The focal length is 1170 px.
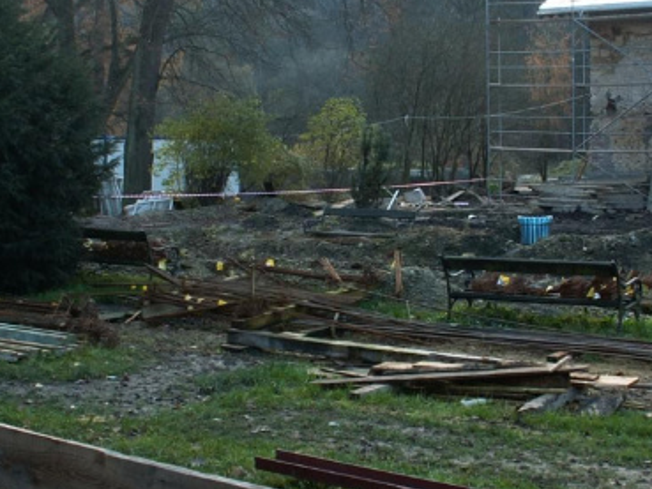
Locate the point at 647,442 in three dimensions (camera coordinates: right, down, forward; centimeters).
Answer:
(258, 159, 928)

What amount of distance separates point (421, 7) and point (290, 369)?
4736 cm

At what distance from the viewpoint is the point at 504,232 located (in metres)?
26.7

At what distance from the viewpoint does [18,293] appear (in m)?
17.5

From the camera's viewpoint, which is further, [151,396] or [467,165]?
[467,165]

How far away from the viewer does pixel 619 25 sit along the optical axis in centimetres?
3670

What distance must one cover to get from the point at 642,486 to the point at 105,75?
3733 centimetres

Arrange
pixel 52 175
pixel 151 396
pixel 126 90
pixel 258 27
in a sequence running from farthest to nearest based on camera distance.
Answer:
pixel 126 90 → pixel 258 27 → pixel 52 175 → pixel 151 396

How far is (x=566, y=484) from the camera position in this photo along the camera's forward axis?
7944 millimetres

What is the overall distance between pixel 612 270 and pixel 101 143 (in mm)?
8731

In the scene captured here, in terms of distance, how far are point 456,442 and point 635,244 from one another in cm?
1444

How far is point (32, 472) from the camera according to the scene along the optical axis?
3.73m

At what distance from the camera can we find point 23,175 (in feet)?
56.0

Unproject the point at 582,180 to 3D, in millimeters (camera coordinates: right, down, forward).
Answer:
(7870, -1955, 35631)

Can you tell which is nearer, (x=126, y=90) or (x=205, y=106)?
(x=205, y=106)

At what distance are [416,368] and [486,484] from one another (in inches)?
164

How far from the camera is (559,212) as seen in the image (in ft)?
110

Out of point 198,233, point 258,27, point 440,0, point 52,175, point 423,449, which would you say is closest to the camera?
point 423,449

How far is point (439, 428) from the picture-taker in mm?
9745

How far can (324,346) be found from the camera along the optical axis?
13.3 meters

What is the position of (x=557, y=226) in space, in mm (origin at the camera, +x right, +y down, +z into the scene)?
(5920, -452, 29706)

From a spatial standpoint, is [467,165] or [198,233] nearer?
[198,233]

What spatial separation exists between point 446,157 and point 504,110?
9.84 ft
